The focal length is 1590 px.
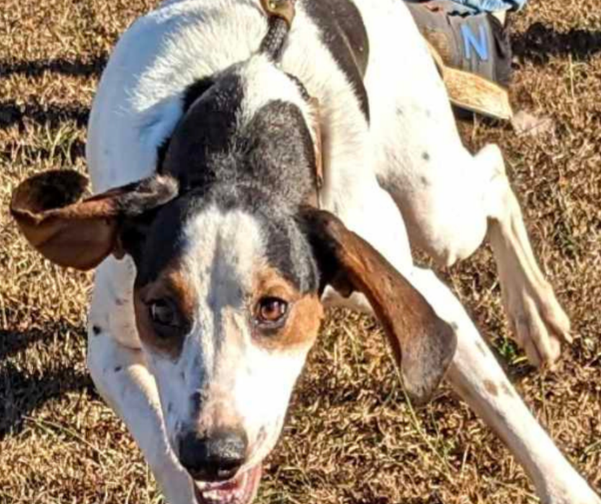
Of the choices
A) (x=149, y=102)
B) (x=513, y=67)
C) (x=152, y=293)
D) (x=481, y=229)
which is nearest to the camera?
(x=152, y=293)

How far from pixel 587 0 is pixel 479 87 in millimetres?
1542

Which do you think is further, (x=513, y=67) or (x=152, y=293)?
(x=513, y=67)

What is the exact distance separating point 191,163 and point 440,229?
102cm

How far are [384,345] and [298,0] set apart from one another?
106 cm

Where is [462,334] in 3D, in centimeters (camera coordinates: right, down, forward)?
(38, 19, 370)

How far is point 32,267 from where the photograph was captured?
461 cm

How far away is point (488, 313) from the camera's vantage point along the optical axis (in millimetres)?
4468

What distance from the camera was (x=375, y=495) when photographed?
386cm

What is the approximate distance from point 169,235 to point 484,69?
2356mm

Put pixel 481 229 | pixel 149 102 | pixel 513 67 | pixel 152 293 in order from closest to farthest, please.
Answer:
pixel 152 293
pixel 149 102
pixel 481 229
pixel 513 67

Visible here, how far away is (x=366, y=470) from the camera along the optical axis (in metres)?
3.93

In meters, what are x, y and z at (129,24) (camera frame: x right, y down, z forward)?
(-0.65, -0.87, 6.06)

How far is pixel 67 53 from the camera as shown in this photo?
591cm

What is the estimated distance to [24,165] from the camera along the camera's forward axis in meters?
5.18

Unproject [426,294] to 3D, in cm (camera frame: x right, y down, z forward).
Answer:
(29, 10, 370)

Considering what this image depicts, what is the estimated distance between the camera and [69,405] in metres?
4.17

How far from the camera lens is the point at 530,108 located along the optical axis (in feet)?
18.0

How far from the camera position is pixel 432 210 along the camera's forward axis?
12.9ft

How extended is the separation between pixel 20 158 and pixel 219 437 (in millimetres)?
2664

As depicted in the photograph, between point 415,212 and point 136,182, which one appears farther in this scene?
point 415,212

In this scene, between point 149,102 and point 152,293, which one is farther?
point 149,102

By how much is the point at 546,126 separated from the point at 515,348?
1243 millimetres
